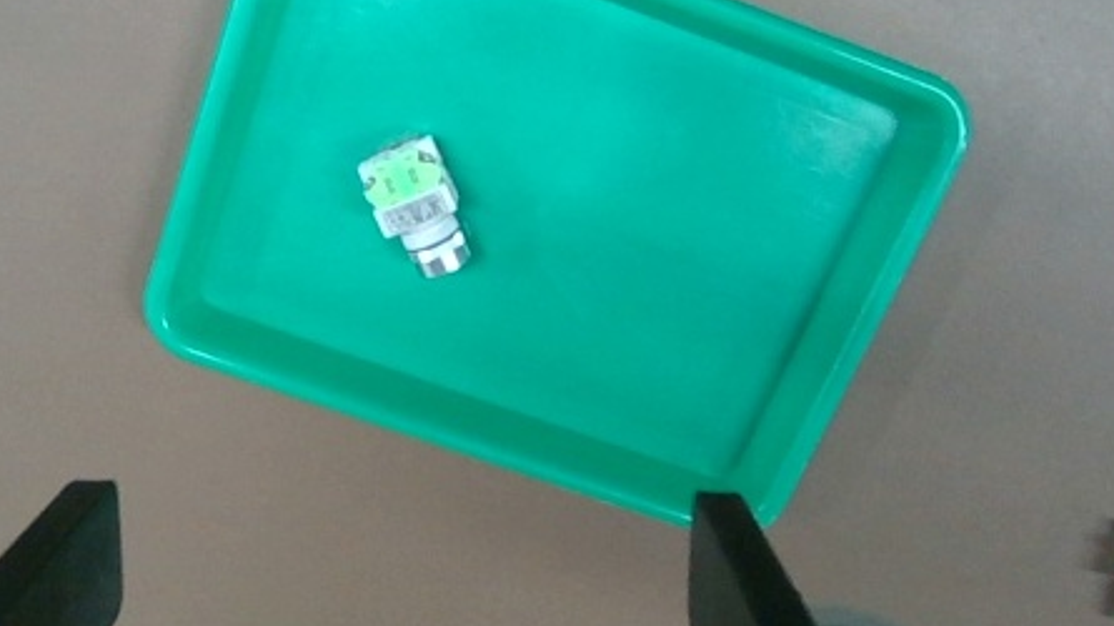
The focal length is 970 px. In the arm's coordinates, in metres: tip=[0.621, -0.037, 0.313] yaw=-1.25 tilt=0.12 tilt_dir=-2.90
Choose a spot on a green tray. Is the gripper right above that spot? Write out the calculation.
Green tray: at (702, 184)
Going straight down, the gripper lands at: (452, 182)
Error right in the picture ≈ 0.121 m
Error up in the picture ≈ -0.007 m
Picture right, in the arm's axes = (cos(yaw), sin(yaw)) = (cos(-1.25), sin(-1.25)) = (0.315, -0.949)
Picture up, in the arm's axes = (-sin(yaw), cos(yaw)) = (0.949, 0.315)
Move = error right × picture right + error up × picture up = 0.121 × (0.315, -0.949) + (-0.007) × (0.949, 0.315) = (0.031, -0.117) m
New position = tip + move = (0.621, -0.037) + (0.031, -0.117) = (0.652, -0.154) m
Distance to move = √(0.031² + (-0.117)²) = 0.121 m
Lined up (within 0.02 m)? 0.121 ≥ 0.02, so no
